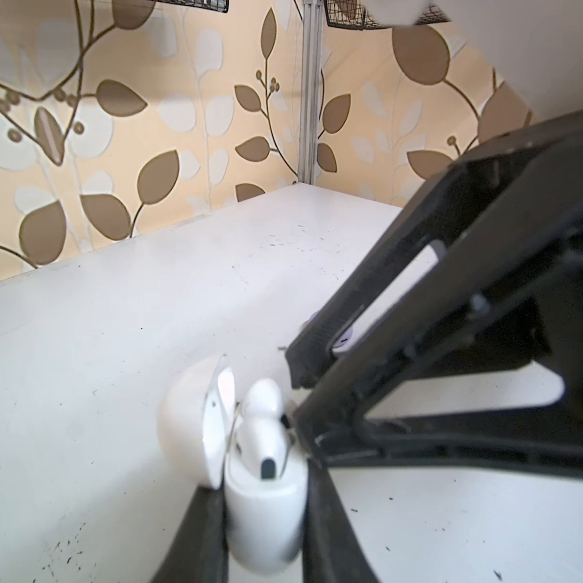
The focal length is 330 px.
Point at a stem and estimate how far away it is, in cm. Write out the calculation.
Location: (447, 81)
Opposite edges: (446, 79), (479, 116)
Span in the image = √((479 - 446)² + (116 - 79)²) = 50 px
Real span ≈ 9.2 cm
Depth = focal length · real span / span in the image = 330 · 9.2 / 50 = 60.7 cm
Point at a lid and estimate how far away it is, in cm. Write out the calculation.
Location: (197, 405)
Opposite edges: (158, 410), (232, 424)
Span in the image = √((232 - 158)² + (424 - 410)²) = 75 px
Real span ≈ 1.9 cm
Depth = focal length · real span / span in the image = 330 · 1.9 / 75 = 8.4 cm
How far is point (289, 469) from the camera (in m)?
0.08
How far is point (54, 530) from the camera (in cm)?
22.0
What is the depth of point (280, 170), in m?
0.87
